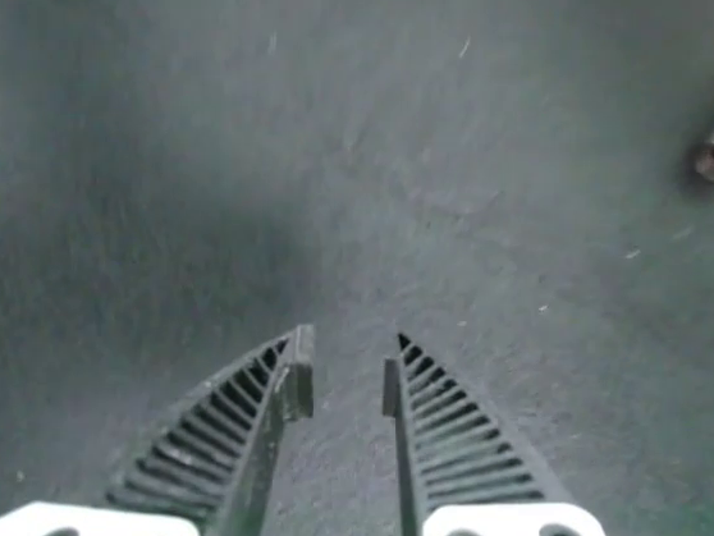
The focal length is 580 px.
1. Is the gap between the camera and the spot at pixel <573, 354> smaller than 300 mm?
Yep.
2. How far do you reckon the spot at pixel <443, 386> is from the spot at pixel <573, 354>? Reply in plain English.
Straight-line distance, the spot at pixel <443, 386> to the spot at pixel <573, 354>: 80 mm.
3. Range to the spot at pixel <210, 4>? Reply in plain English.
Seen from the camera, the spot at pixel <210, 4> lies at a depth of 177 mm.
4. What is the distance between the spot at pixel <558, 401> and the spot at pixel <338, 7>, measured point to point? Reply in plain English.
The segment joining the spot at pixel <558, 401> and the spot at pixel <338, 7> has a length of 135 mm.
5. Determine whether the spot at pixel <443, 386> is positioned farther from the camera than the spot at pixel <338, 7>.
Nope.
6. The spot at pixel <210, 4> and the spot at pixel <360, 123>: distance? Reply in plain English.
The spot at pixel <360, 123> lies at a distance from the spot at pixel <210, 4> of about 59 mm.
